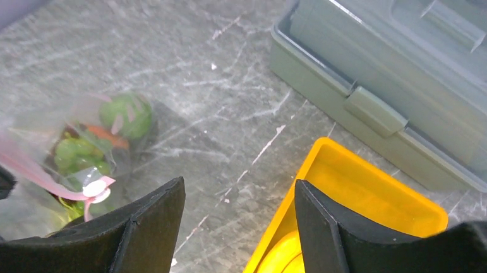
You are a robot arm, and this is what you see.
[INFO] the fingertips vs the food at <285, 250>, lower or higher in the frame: higher
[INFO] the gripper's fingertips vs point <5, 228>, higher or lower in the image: higher
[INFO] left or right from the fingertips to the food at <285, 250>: right
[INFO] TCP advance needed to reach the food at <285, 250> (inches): 2.4
